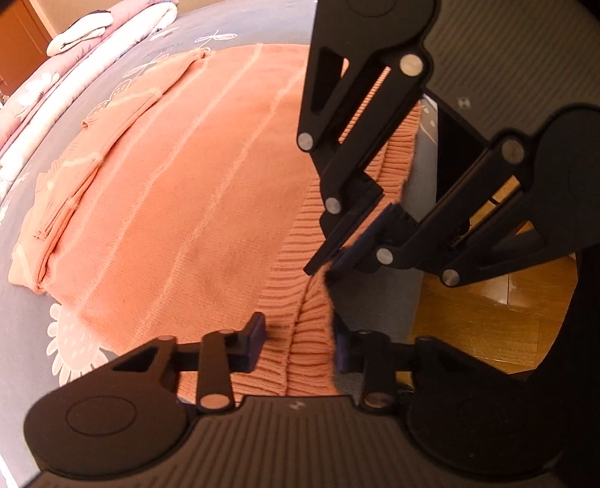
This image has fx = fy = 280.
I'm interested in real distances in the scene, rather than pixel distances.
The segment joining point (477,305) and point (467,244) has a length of 651 mm.
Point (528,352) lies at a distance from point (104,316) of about 821 mm.
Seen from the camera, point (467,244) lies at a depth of 81 mm.
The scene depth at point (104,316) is 204 mm.
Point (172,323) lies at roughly 193 mm from the camera.
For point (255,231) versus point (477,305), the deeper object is point (477,305).
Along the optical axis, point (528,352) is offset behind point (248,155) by 231 mm.
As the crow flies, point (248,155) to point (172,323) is 165 mm.
